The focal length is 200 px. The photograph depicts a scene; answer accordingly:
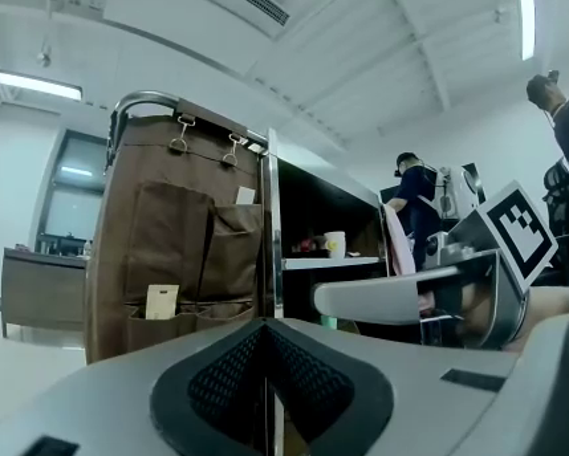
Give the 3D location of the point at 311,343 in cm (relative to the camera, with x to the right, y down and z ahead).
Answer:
(1.2, 5.1, 8.1)

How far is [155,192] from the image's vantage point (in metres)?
0.25

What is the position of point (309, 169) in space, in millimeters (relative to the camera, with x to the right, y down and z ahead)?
(72, -166, 549)

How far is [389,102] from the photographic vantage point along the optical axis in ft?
9.08

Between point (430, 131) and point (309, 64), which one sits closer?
point (309, 64)

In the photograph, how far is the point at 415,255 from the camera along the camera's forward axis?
1.21 metres

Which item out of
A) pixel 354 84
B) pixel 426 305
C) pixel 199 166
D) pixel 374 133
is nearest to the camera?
pixel 426 305

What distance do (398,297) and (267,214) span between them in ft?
1.06

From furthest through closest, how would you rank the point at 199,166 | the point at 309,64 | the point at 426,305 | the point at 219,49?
1. the point at 309,64
2. the point at 219,49
3. the point at 199,166
4. the point at 426,305

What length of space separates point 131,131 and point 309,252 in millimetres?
593

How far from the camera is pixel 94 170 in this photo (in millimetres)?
2225

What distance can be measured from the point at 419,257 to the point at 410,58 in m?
2.61

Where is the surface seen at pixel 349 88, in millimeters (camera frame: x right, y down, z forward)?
(983, -2024, 2491)

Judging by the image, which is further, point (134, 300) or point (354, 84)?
point (354, 84)

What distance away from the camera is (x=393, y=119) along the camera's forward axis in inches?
125.52

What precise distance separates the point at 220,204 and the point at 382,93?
11.339 feet

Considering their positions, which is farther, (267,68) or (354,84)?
(354,84)

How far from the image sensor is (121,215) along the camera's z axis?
0.25 m

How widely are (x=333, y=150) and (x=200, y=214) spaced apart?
406.3 centimetres

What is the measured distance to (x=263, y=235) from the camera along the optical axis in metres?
0.41

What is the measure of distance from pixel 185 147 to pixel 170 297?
256mm

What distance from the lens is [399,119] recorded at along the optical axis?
317.4 centimetres

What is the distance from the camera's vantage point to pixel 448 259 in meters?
0.14
